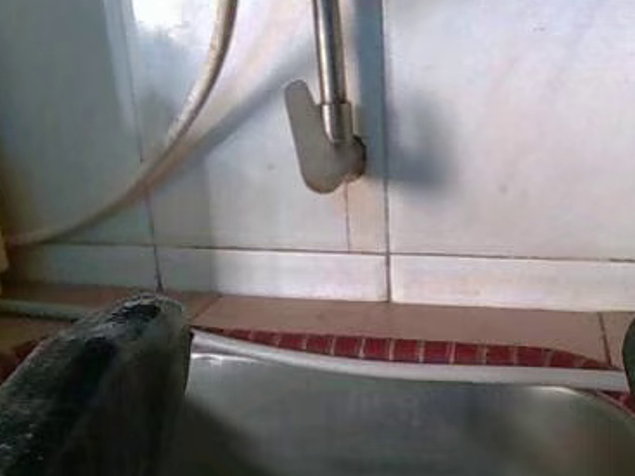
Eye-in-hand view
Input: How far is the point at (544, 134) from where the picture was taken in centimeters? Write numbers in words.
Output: forty-five centimetres
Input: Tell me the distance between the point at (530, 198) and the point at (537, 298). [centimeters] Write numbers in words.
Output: seven centimetres
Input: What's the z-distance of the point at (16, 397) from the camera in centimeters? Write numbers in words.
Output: seven centimetres
